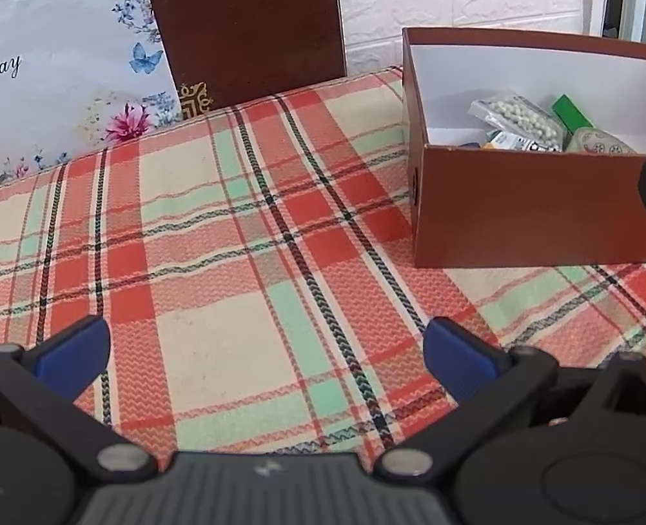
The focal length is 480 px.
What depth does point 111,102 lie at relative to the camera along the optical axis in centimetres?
44.2

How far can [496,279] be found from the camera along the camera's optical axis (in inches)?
11.95

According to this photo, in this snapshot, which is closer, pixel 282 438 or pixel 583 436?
pixel 583 436

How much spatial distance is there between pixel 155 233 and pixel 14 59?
0.24 m

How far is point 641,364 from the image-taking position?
82 millimetres

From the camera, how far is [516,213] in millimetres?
272

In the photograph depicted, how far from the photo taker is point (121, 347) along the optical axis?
28.2 cm

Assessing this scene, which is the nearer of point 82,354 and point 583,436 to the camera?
point 583,436

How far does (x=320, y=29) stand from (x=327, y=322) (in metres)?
0.34

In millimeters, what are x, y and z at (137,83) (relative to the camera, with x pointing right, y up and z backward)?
(-189, 182, -440)

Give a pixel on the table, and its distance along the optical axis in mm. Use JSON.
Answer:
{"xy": [253, 244], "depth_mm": 343}

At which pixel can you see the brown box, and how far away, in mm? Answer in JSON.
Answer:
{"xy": [537, 212], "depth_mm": 270}

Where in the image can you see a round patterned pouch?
(601, 144)

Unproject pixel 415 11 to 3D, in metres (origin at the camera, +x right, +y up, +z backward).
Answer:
(0.122, 0.303, -0.525)

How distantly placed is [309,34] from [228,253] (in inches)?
11.09

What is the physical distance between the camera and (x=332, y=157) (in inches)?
15.93

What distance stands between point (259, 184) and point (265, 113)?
0.362ft

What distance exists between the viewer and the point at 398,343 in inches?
10.94

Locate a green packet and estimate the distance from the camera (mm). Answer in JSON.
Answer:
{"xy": [572, 110], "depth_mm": 358}

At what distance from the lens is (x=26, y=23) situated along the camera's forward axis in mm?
352

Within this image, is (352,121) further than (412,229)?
Yes
